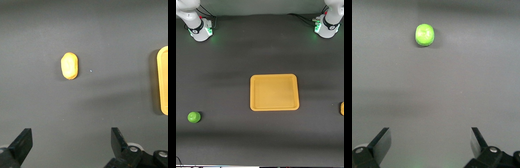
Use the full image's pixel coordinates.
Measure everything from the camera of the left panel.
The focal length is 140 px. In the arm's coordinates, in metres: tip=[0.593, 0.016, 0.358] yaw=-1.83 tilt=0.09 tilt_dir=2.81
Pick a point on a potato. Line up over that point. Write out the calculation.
Potato: pixel (70, 65)
Going straight down, the gripper lands at: (78, 84)
Gap right in the picture ≈ -0.026 m
Gap up in the picture ≈ 0.074 m
Picture right, in the arm's axes = (cos(yaw), sin(yaw)) = (cos(-1.83), sin(-1.83)) = (-0.256, -0.967)
Picture up, in the arm's axes = (-sin(yaw), cos(yaw)) = (0.967, -0.256)
Move = gap right · picture right + gap up · picture up = -0.026 · (-0.256, -0.967) + 0.074 · (0.967, -0.256) = (0.078, 0.006) m
New position = tip + move = (0.593, 0.016) + (0.078, 0.006) = (0.671, 0.022) m
Length of the move = √(0.078² + 0.006²) = 0.078 m
Lined up to begin with (within 0.02 m)? 0.078 ≥ 0.02, so no
